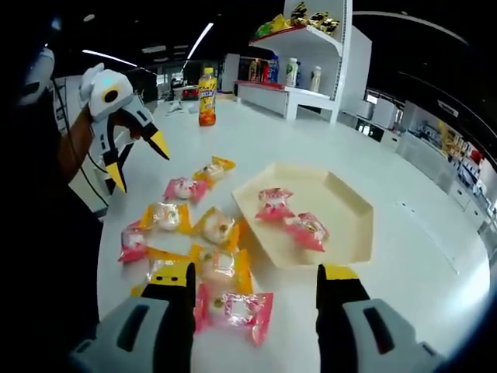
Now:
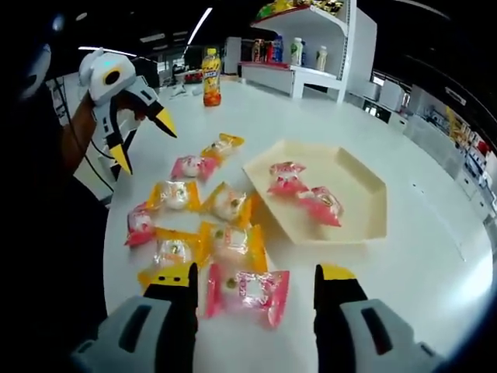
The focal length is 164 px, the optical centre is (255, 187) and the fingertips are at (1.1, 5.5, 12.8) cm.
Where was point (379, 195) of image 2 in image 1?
[366, 218]
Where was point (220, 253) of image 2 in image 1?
[208, 275]
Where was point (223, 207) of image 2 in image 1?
[212, 231]
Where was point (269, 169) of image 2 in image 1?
[258, 195]
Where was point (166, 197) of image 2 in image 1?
[158, 219]
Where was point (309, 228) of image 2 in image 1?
[294, 253]
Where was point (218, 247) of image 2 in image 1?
[206, 269]
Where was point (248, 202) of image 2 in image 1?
[236, 227]
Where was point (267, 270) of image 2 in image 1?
[252, 292]
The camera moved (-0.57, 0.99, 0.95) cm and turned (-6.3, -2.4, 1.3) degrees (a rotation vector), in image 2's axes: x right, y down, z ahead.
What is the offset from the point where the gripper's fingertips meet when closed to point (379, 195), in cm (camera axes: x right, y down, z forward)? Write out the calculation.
Match in image 1: (366, 218)
Lens distortion: too large to triangulate
Depth ≈ 19.6 cm
Right of the camera ≈ 18.6 cm
Down from the camera ≈ 1.3 cm
From the fingertips = (right, down, depth) - fingertips = (18.6, 1.3, 19.6) - (1.1, 5.5, 12.8) = (17.5, -4.2, 6.8) cm
Between the fingers? no
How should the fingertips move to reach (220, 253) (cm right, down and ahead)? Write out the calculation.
Match in image 1: (208, 275)
Lens distortion: too large to triangulate
Depth ≈ 13.3 cm
Right of the camera ≈ -3.1 cm
Down from the camera ≈ 5.8 cm
From the fingertips = (right, down, depth) - fingertips = (-3.1, 5.8, 13.3) - (1.1, 5.5, 12.8) = (-4.2, 0.3, 0.5) cm
Between the fingers? maybe
